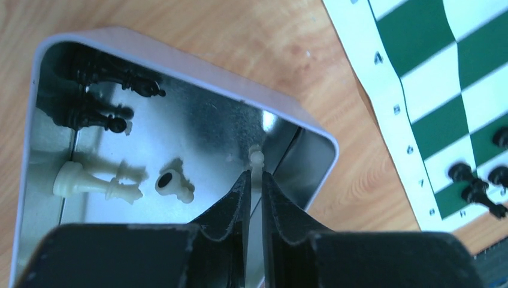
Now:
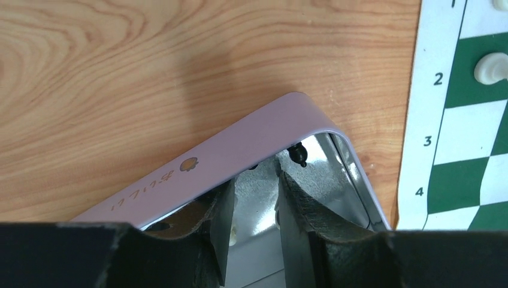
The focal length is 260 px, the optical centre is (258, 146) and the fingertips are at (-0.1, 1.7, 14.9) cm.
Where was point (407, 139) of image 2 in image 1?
[328, 5]
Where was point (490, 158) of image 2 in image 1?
out of view
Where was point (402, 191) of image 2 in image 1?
[357, 66]
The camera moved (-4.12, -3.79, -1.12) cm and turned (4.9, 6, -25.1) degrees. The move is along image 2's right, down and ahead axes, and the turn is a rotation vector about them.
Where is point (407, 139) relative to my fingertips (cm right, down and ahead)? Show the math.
Match in image 1: (328, 5)
Lens distortion: small
With the camera's turn undone = (328, 5) rotated by (-4.9, -6, 25.1) degrees = (343, 70)
Parallax in y = 70 - 139 = -69 px
Pixels from centre = 70 - 146 = -76 px
Depth = (focal length * move down - pixels from centre * move ahead) / parallax = (260 * (-3.79) - (-76) * (-1.12)) / (-69) = (-985.4 - 85.12) / (-69) = -1070.52 / (-69) = 15.5 cm
Right of the camera = (x - centre x) * depth / focal length = (407 - 258) * 15.5 / 260 = 8.9 cm
Down from the camera = (y - centre y) * depth / focal length = (139 - 146) * 15.5 / 260 = -0.4 cm
Offset = (right, down, depth) - fingertips = (8.9, -0.4, 15.5) - (-0.1, 1.7, 14.9) = (9.0, -2.1, 0.6) cm
Between the fingers? no
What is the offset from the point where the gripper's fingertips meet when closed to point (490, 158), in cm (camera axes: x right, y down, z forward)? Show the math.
Match in image 1: out of view, so can't triangulate
Estimated depth ≈ 16.3 cm
Right of the camera ≈ 14.7 cm
Down from the camera ≈ 0.8 cm
Offset = (right, down, depth) - fingertips = (14.7, 0.8, 16.3) - (-0.1, 1.7, 14.9) = (14.8, -0.9, 1.4) cm
Between the fingers? no
